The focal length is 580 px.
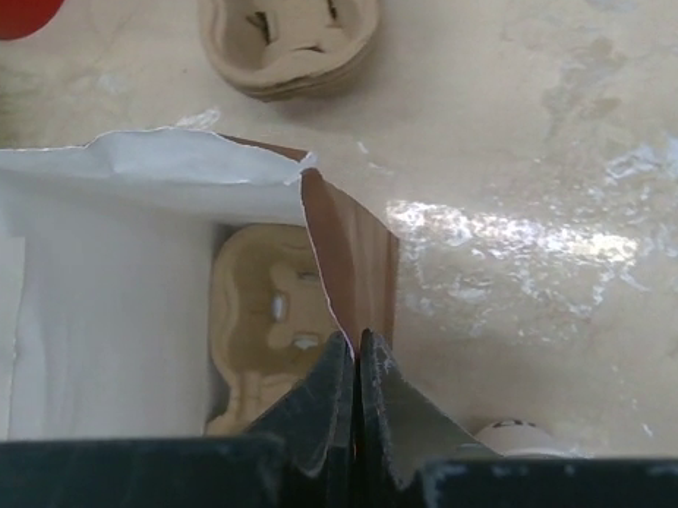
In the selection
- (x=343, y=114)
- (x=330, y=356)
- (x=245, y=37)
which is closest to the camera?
(x=330, y=356)

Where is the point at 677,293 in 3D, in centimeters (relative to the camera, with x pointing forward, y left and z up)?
(34.9, -21.2, -2.5)

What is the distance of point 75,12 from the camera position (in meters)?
0.436

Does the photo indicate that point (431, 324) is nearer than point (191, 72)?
Yes

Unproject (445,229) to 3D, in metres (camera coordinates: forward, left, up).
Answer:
(0.378, -0.071, 0.016)

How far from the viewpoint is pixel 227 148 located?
0.453 ft

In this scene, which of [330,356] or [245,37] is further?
[245,37]

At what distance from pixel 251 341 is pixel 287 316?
2.8cm

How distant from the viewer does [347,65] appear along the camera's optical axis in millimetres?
325

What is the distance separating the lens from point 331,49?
14.31 inches

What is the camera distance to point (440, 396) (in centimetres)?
37.5

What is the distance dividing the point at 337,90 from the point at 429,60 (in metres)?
0.065

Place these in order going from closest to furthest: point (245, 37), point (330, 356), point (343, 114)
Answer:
point (330, 356) → point (245, 37) → point (343, 114)

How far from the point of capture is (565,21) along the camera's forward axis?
0.369m

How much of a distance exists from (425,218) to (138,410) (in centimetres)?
23.7

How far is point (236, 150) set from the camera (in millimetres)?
138

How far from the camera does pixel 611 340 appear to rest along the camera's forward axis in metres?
0.356

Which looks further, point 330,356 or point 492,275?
point 492,275

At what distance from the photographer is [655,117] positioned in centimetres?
35.6

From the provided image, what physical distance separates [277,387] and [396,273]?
0.105 meters

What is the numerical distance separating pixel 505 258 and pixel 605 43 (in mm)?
152

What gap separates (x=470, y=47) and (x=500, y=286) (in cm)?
15.8

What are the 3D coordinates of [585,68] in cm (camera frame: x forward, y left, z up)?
(36.6, -15.8, 11.9)
